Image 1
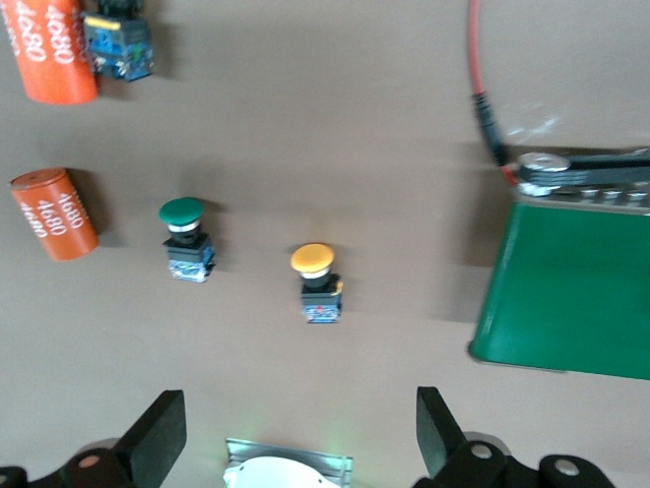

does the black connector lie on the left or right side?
right
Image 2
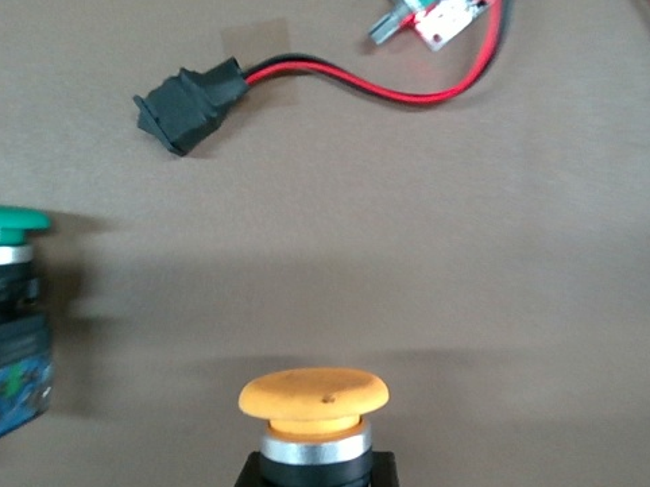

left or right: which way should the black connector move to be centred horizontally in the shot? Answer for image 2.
right
